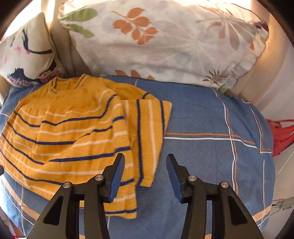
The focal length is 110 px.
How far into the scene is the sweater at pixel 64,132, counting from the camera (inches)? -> 6.1 inches
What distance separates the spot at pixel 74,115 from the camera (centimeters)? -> 17.1 centimeters
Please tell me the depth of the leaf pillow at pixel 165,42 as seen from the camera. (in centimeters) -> 16.9 centimeters
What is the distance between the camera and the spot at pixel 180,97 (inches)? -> 9.6 inches
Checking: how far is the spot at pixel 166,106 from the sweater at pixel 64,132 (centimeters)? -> 19.0 centimeters
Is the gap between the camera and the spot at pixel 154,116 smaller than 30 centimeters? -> yes
